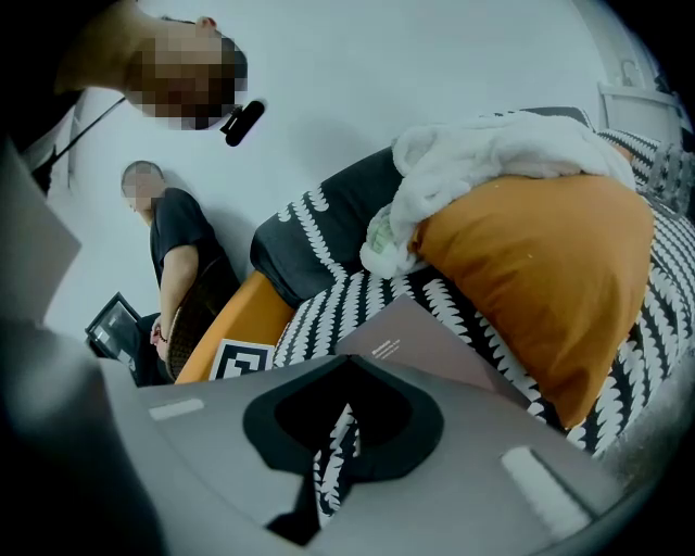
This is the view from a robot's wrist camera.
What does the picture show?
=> A fisheye view from a gripper shows a bed with black-and-white patterned bedding, an orange pillow and a fluffy white item, with two people on the left.
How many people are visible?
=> Two people
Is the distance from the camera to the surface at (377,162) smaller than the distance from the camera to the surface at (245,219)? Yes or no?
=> Yes
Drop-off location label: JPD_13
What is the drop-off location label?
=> JPD_13
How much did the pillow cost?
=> I can't tell the pillow's price from the photo.
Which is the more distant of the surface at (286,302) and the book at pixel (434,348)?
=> The surface at (286,302), I'd say.
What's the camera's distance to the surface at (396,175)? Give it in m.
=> Its depth is about 0.380 m.
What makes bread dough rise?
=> Yeast
